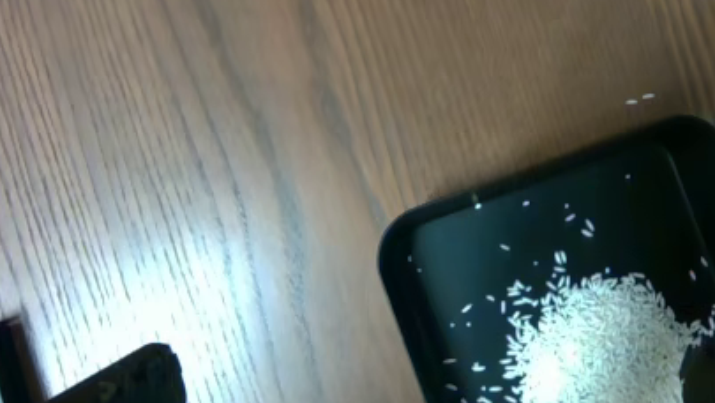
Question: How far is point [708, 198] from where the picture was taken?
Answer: Maybe 29.2 centimetres.

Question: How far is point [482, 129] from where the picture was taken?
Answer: Maybe 31.4 centimetres.

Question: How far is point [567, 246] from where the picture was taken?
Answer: Maybe 30.7 centimetres.

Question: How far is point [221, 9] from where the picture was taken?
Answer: Maybe 32.5 centimetres.

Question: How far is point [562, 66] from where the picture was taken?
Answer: Maybe 31.2 centimetres.

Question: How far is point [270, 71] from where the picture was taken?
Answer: Maybe 32.3 centimetres.

